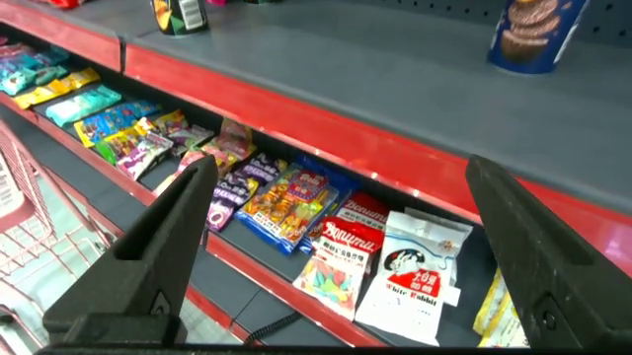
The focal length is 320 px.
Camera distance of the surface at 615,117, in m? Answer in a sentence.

In camera coordinates, the surface at 615,117 has a depth of 0.281 metres.

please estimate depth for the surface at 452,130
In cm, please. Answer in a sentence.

From the lens, the surface at 452,130 is about 26.4 centimetres away.

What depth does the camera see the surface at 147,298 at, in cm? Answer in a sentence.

The surface at 147,298 has a depth from the camera of 7.5 centimetres.

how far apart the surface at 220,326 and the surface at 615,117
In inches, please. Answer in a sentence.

A string stretched from the surface at 220,326 to the surface at 615,117 would measure 44.2 inches.

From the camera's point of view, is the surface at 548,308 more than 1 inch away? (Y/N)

Y

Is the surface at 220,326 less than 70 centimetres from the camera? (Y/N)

N

